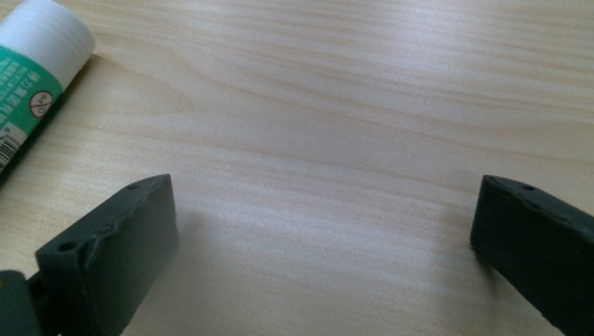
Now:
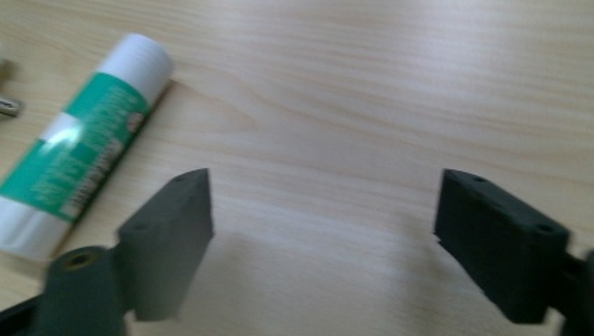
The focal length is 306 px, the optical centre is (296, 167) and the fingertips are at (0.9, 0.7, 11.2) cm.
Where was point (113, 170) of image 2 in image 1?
[18, 162]
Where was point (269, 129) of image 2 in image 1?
[209, 109]
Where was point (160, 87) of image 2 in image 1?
[79, 63]
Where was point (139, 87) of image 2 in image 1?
[44, 62]
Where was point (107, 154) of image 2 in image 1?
[5, 144]
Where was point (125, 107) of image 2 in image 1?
[23, 85]
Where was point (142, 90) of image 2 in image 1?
[48, 65]
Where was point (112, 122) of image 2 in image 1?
[5, 104]
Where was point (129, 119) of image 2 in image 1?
[34, 101]
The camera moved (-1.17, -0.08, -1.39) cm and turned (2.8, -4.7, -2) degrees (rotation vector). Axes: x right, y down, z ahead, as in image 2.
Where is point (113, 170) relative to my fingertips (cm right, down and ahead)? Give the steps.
Same point in image 1: (18, 162)
Lens distortion: small
With the camera's turn undone = (18, 162) rotated by (-2.8, 4.7, 2) degrees = (61, 168)
Shift in x = 61 - 113 = -52 px
Pixels from centre = 61 - 296 = -235 px
Depth = (focal length * move right - pixels from centre * move ahead) / shift = (306 * (-1.17) - (-235) * (-1.39)) / (-52) = (-358.02 - 326.65) / (-52) = -684.67 / (-52) = 13.2 cm
Right of the camera = (x - centre x) * depth / focal length = (113 - 296) * 13.2 / 306 = -7.9 cm
Down from the camera = (y - centre y) * depth / focal length = (170 - 167) * 13.2 / 306 = 0.1 cm
Offset = (right, down, depth) - fingertips = (-7.9, 0.1, 13.2) - (0.9, 0.7, 11.2) = (-8.8, -0.6, 2.0) cm
Between the fingers? no
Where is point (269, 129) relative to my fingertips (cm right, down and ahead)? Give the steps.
Same point in image 1: (209, 109)
Lens distortion: small
With the camera's turn undone = (209, 109) rotated by (-2.8, 4.7, 2) degrees = (238, 123)
Shift in x = 238 - 269 = -31 px
Pixels from centre = 238 - 296 = -58 px
Depth = (focal length * move right - pixels from centre * move ahead) / shift = (306 * (-1.17) - (-58) * (-1.39)) / (-31) = (-358.02 - 80.62) / (-31) = -438.64 / (-31) = 14.1 cm
Right of the camera = (x - centre x) * depth / focal length = (269 - 296) * 14.1 / 306 = -1.2 cm
Down from the camera = (y - centre y) * depth / focal length = (129 - 167) * 14.1 / 306 = -1.8 cm
Offset = (right, down, depth) - fingertips = (-1.2, -1.8, 14.1) - (0.9, 0.7, 11.2) = (-2.1, -2.5, 2.9) cm
Between the fingers? no
